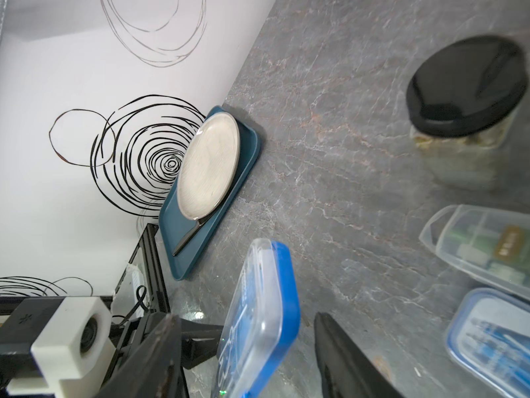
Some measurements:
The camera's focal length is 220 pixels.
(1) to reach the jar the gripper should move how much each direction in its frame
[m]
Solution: right 0.098 / up 0.084 / forward 0.048
